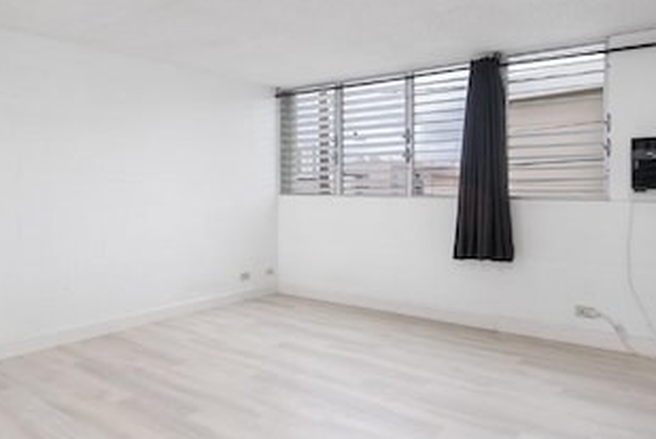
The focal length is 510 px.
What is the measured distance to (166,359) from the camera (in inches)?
144

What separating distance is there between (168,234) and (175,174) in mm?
573

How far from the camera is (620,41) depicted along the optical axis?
382 cm

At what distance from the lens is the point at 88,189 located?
413 centimetres

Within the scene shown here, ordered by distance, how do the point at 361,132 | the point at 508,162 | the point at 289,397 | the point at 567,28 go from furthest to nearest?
the point at 361,132, the point at 508,162, the point at 567,28, the point at 289,397

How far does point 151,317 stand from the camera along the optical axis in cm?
462

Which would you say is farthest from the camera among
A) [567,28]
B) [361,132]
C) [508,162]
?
[361,132]

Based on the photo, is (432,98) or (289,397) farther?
(432,98)

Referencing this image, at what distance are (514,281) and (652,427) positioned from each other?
5.78 feet

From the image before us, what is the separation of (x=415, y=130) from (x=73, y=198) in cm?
315

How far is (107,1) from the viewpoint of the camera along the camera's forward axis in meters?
3.06

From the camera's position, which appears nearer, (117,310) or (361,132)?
(117,310)

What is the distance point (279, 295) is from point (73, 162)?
2715mm

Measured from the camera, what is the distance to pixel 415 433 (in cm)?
262

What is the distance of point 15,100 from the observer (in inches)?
144

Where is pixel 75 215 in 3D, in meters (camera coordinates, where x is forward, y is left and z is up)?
(4.06, 2.07, 0.04)

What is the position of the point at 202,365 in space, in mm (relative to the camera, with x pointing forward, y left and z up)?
(3536, 883, -1015)

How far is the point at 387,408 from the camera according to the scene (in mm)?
2922

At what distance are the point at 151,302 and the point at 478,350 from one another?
2.88 metres

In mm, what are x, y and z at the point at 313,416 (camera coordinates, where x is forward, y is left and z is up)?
(2798, 89, -1072)

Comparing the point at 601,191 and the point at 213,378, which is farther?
the point at 601,191

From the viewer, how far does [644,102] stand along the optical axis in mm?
3770

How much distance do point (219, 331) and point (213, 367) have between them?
0.87m
